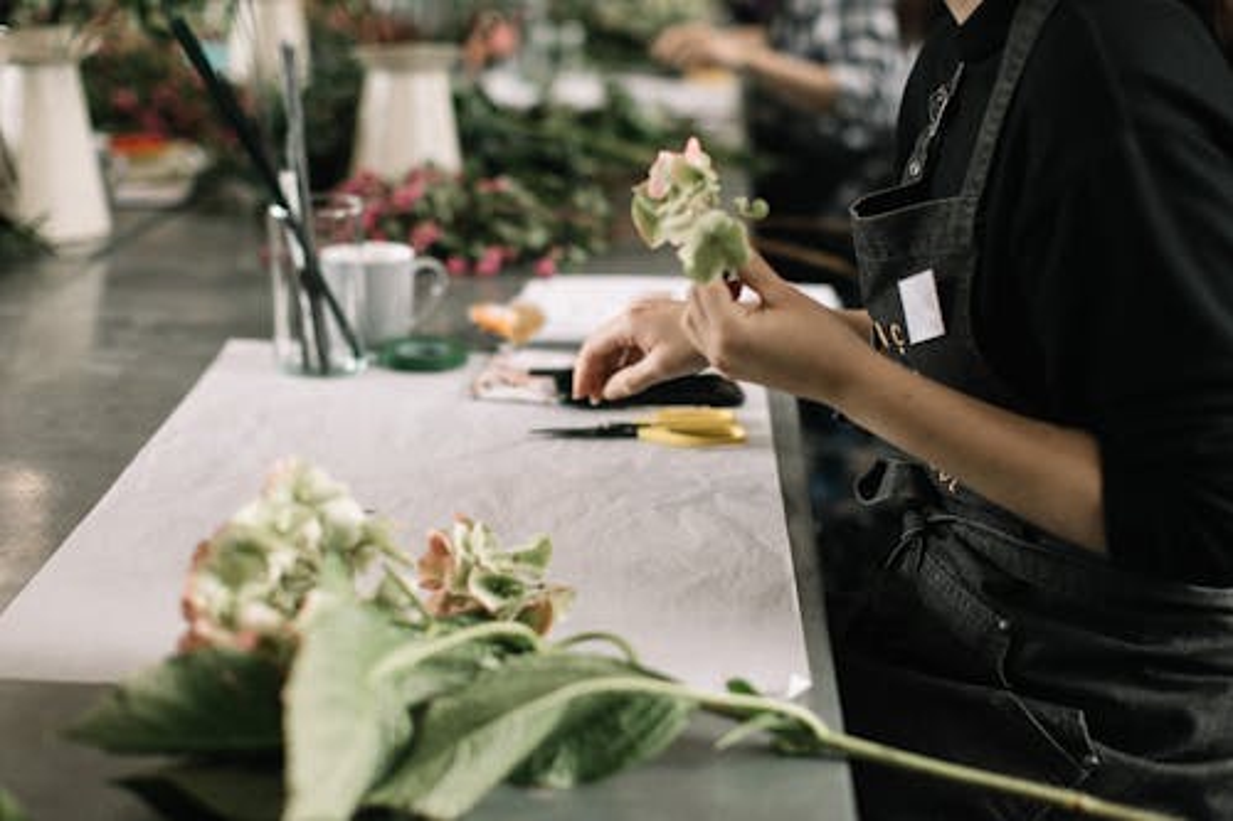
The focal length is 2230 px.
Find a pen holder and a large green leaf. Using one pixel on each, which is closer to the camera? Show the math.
Pen holder: at (304, 302), depth ≈ 203.3 cm
Large green leaf: at (524, 728), depth ≈ 135.3 cm
Compare the depths: 135.3 < 203.3
Answer: large green leaf
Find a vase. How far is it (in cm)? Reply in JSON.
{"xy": [405, 109], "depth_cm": 272.2}
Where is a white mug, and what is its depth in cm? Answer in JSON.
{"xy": [388, 287], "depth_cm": 213.0}
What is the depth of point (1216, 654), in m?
1.651
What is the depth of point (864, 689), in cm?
174.6
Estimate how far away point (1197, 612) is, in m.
1.642
